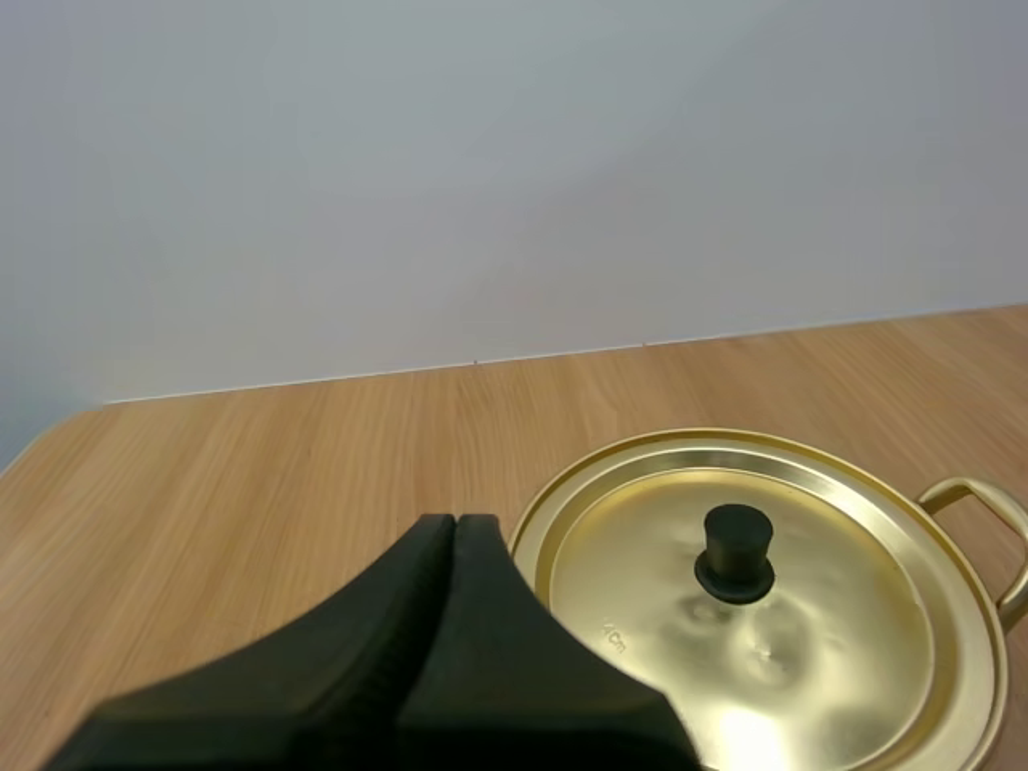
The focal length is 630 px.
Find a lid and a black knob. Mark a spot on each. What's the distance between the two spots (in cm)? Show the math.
Lid: pixel (815, 630), depth ≈ 21.0 cm
Black knob: pixel (733, 569), depth ≈ 21.6 cm
Offset in the image plane ≈ 3.2 cm
Depth offset = 21.6 - 21.0 = 0.6 cm
Distance = √(offset in the image plane² + depth offset²) = √(3.2² + 0.6²) = 3.3 cm
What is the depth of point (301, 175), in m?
0.410
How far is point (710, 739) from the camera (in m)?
0.189
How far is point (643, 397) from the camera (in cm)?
44.8
